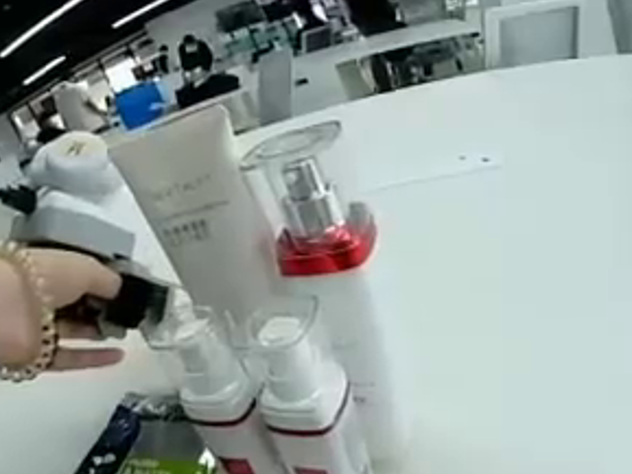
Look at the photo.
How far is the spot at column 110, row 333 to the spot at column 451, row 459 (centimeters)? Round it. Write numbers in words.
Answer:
Twenty-four centimetres
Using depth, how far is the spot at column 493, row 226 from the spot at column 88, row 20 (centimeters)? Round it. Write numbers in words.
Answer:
Five hundred forty-eight centimetres
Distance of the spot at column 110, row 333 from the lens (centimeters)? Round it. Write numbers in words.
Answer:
Twenty-nine centimetres
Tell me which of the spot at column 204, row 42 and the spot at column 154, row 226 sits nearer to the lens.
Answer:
The spot at column 154, row 226
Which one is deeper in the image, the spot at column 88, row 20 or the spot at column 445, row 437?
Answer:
The spot at column 88, row 20
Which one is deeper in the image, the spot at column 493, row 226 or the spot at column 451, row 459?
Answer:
The spot at column 493, row 226
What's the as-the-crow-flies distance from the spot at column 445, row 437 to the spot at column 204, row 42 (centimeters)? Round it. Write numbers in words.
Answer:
Five hundred fifty-four centimetres
